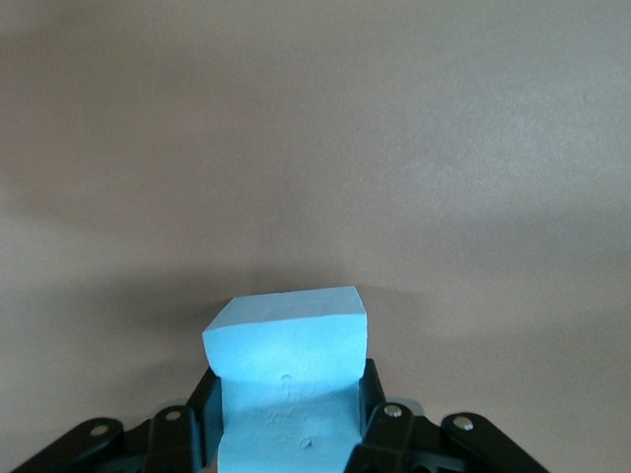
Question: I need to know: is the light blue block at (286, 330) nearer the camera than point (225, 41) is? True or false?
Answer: true

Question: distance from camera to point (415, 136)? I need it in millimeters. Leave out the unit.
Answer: 195

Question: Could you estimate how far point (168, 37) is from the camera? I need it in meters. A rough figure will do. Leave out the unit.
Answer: 0.20

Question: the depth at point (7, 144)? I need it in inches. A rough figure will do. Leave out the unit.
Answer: 8

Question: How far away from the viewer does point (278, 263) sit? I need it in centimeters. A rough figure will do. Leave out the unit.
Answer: 20

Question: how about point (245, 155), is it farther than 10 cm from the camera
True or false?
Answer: true

